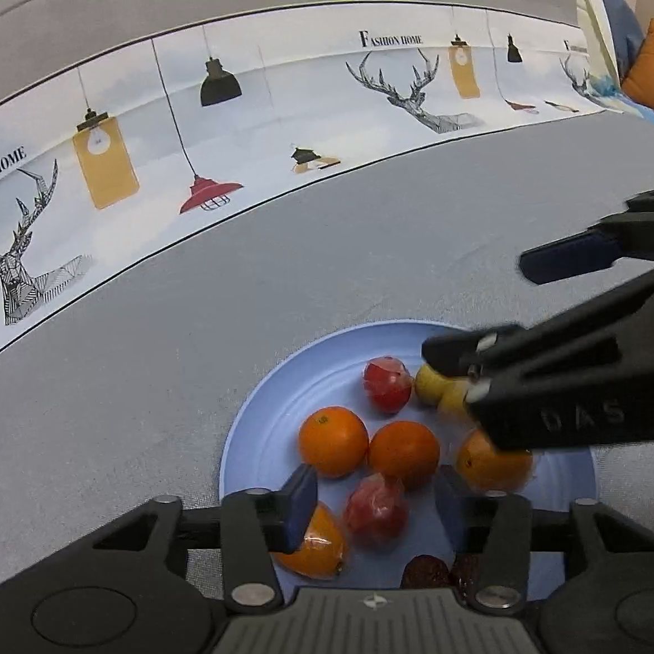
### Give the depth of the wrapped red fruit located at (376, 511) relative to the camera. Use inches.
~6.8 inches

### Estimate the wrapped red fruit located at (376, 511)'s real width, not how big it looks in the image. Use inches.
~1.1 inches

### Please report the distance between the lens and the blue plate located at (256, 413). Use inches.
~8.6 inches

